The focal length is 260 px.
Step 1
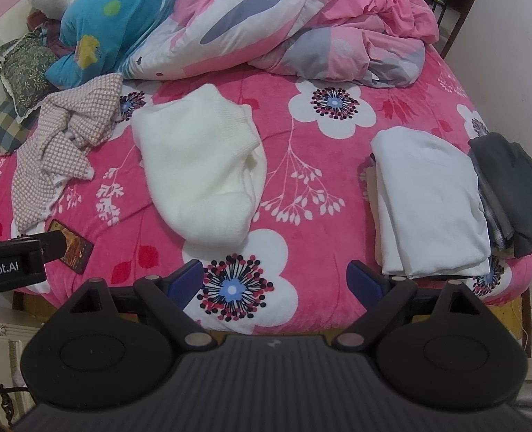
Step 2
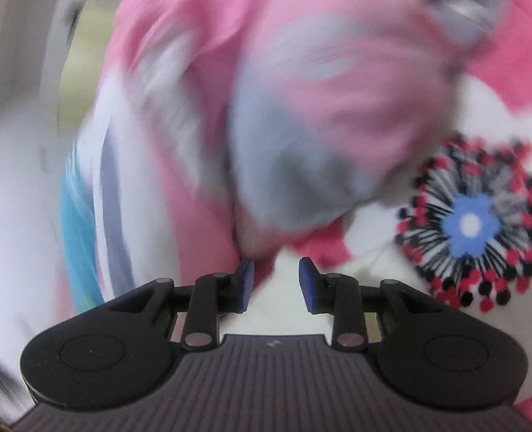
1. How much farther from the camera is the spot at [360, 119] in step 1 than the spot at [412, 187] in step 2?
46.3 cm
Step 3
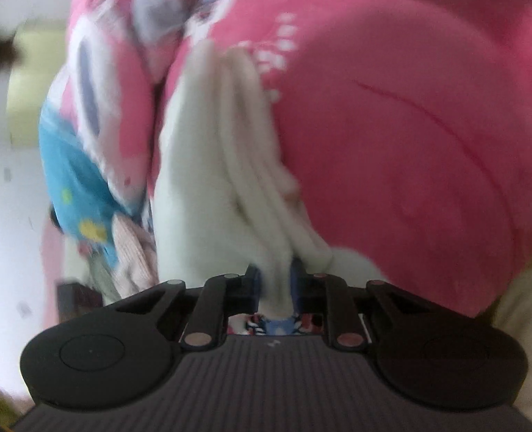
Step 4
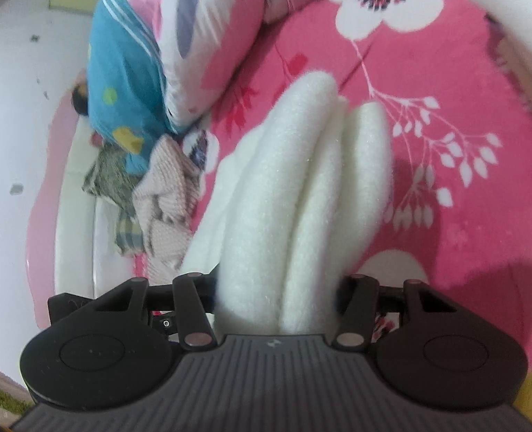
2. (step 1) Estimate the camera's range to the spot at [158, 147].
about 43.8 cm
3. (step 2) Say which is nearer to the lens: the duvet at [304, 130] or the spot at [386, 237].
the duvet at [304, 130]
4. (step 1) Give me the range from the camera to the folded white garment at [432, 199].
about 39.1 cm
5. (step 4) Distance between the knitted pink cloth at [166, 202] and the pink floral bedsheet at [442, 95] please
about 63.4 cm
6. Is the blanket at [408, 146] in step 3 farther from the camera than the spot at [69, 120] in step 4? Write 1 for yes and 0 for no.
0
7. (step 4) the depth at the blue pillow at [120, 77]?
about 55.5 cm
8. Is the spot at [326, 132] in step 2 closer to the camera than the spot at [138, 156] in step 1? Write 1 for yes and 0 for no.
1
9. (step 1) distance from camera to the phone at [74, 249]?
about 44.6 cm
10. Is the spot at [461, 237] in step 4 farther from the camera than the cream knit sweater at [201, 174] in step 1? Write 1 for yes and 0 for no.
0
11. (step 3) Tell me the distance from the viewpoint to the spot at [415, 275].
about 12.0 cm
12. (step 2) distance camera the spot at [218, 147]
about 23.5 cm
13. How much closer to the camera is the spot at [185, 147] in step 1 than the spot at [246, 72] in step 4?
8.5 cm
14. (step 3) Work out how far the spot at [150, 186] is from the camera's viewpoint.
about 66.0 cm
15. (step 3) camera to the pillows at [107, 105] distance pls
about 46.8 cm
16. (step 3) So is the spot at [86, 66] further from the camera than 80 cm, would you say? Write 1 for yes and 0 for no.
0
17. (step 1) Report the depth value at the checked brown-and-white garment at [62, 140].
about 49.0 cm
